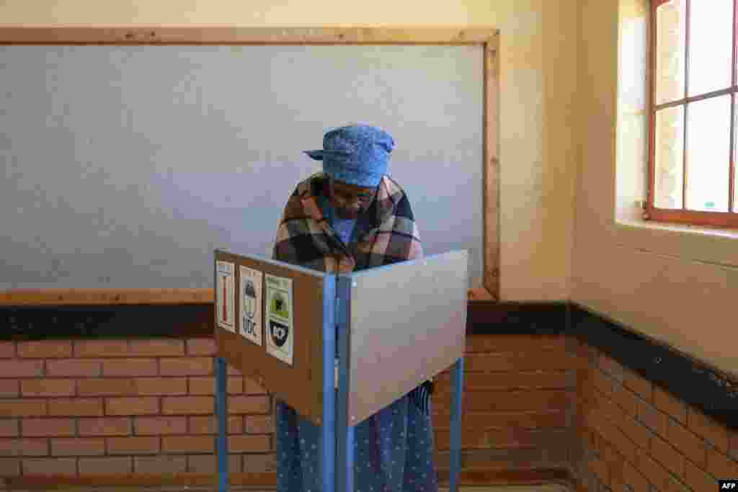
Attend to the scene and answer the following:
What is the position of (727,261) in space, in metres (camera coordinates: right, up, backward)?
(0.98, -0.04, -1.60)

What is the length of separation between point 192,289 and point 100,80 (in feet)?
3.18

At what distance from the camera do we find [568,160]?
2543 mm

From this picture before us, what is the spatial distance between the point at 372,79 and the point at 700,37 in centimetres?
122

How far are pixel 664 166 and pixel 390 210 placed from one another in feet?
3.71

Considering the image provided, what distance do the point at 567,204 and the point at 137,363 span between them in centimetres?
203

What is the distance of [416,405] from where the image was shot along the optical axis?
5.78 feet

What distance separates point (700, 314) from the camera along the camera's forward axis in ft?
5.63

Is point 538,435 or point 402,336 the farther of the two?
point 538,435

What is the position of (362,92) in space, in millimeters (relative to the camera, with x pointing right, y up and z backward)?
(-26, 656, -2492)

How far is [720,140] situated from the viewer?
1.83 metres

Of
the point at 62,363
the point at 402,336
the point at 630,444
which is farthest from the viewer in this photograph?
the point at 62,363

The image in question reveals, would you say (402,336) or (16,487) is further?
(16,487)

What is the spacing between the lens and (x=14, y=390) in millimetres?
2602

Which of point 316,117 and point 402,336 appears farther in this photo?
point 316,117

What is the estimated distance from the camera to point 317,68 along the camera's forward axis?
2480 millimetres

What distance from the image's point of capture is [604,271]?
7.48 ft

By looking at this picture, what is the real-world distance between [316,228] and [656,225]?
119cm

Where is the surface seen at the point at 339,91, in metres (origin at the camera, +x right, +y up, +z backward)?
(-0.12, 0.66, -2.49)

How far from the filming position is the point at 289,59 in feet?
8.13

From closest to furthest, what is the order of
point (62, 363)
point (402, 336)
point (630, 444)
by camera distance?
point (402, 336)
point (630, 444)
point (62, 363)

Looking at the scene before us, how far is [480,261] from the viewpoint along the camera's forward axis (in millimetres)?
2568

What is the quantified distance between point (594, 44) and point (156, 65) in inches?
71.5
